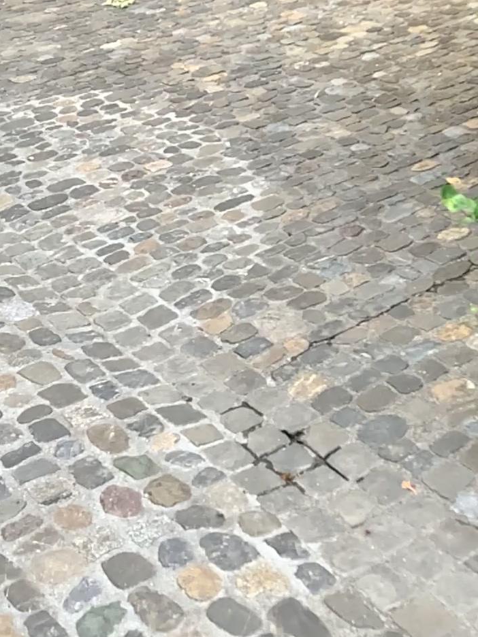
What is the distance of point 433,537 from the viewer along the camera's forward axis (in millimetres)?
2242

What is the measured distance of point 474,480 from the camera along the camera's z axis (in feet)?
7.83

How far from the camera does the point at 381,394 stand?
106 inches

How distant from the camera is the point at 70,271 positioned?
3.41 meters

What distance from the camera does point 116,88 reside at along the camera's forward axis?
16.2 feet

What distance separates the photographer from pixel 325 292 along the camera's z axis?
3152 millimetres

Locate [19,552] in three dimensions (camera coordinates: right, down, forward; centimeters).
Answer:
(-44, 47, 228)

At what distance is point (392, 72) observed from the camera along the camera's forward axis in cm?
479

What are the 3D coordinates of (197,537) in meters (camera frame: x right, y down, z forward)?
(-0.08, 0.45, 2.28)

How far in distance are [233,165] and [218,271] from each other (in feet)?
2.75

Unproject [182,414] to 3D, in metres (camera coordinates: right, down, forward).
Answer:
(-0.14, 0.23, 2.69)

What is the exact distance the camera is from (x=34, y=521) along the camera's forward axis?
2.36 meters

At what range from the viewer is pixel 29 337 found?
306 cm
